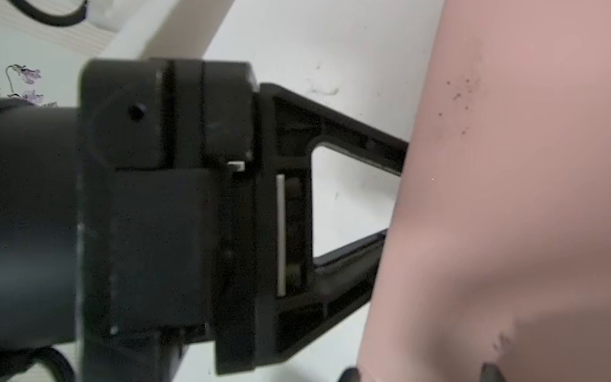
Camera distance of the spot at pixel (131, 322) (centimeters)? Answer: 9.1 centimeters
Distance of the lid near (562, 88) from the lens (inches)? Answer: 3.7 inches
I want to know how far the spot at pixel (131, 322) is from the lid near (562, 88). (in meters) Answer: 0.102 meters
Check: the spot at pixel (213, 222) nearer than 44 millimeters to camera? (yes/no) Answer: no
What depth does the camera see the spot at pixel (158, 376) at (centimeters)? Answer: 9.2 centimeters
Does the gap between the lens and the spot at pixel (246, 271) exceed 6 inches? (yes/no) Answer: no
